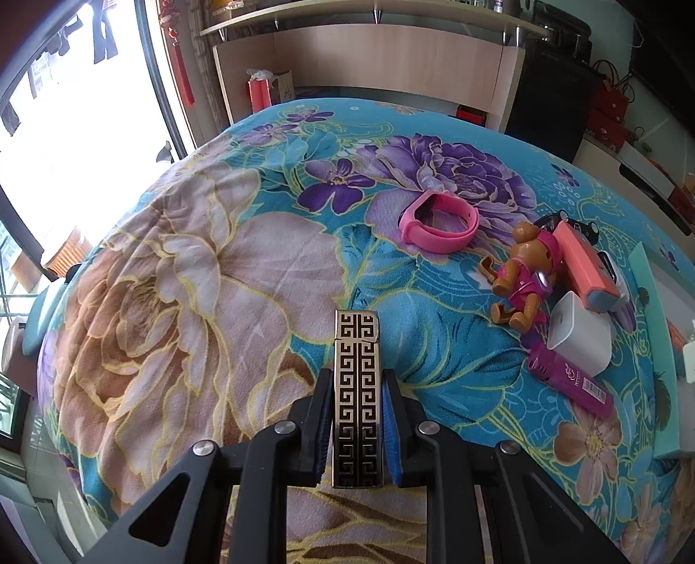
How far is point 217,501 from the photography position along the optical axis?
4.9 cm

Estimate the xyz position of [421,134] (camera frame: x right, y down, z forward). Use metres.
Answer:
(0.090, -0.186, 0.292)

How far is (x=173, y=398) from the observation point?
12.0 centimetres

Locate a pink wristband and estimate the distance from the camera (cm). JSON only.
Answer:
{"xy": [438, 222], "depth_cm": 19.6}

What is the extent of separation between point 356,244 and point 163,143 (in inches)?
74.52

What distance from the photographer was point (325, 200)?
0.210 metres

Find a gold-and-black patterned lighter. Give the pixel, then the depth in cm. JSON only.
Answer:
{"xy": [357, 391], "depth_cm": 10.6}

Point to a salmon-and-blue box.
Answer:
(585, 271)

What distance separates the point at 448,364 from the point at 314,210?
0.147m

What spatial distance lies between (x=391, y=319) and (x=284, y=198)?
134 millimetres

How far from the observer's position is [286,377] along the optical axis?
12.8 cm

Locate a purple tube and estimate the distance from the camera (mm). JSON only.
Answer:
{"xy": [572, 385], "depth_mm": 106}

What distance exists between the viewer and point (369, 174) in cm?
22.9

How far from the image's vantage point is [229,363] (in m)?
0.133

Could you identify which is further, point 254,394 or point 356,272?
point 356,272

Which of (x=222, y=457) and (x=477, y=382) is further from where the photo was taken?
(x=477, y=382)

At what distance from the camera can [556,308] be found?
14.2cm

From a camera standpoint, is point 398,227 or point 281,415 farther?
point 398,227

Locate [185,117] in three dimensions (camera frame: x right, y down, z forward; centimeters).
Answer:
(-79.8, -83.5, 96.8)

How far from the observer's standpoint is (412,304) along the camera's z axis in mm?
151

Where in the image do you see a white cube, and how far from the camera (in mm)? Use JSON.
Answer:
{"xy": [578, 339], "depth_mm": 108}

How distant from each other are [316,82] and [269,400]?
1.641 m

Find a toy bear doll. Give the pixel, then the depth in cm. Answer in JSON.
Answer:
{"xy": [524, 273], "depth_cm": 13.8}
